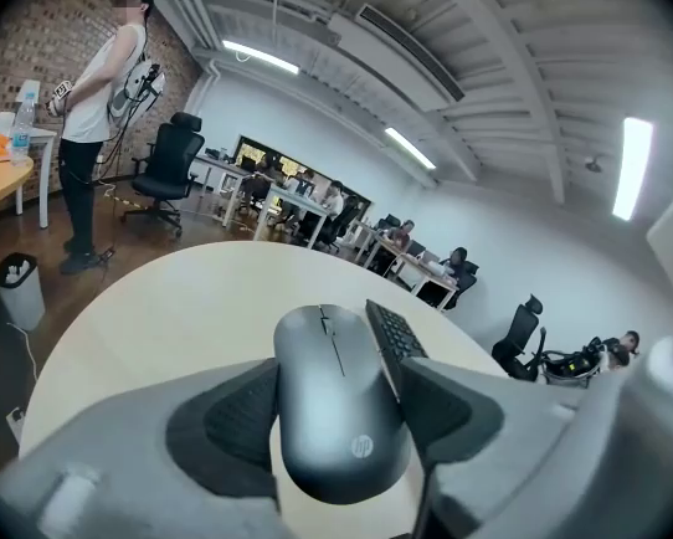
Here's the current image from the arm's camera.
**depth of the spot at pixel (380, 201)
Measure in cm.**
496cm

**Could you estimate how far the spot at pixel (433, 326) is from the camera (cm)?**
58cm

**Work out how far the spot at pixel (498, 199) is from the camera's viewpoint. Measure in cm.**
268cm

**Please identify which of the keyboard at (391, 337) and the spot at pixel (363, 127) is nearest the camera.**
the keyboard at (391, 337)

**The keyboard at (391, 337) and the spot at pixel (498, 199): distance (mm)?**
3968mm

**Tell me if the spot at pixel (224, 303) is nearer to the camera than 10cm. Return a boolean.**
false

